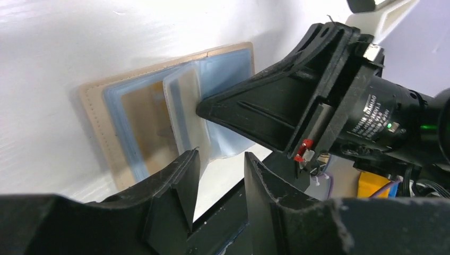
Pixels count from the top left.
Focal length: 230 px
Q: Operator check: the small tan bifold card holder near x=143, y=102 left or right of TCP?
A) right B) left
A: B
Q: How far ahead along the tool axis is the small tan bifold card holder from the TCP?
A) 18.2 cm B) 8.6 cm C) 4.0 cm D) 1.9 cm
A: C
